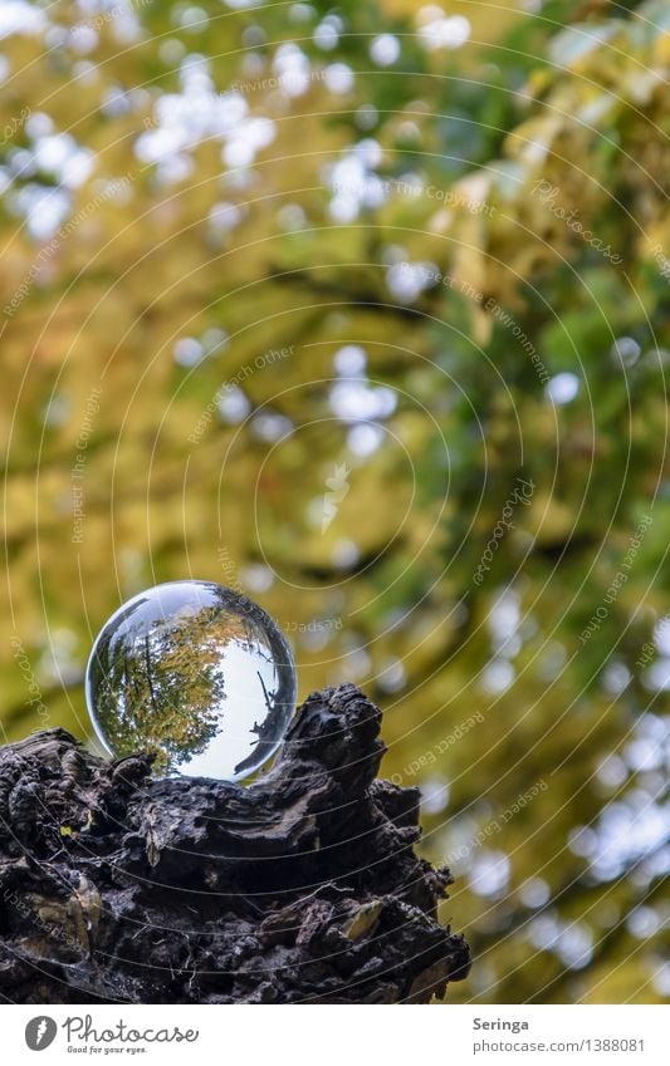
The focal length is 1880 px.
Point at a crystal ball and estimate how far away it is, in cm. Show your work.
Location: (191, 682)
Edges: (93, 649), (292, 712)
Size in the image = √((292 - 93)² + (712 - 649)²) = 209 px
Real size ≈ 8.0 cm
Depth = focal length · real size / size in the image = 1880 · 8.0 / 209 = 72.0 cm
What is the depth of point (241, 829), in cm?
69.2
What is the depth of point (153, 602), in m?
0.726
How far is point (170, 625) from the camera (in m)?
0.720
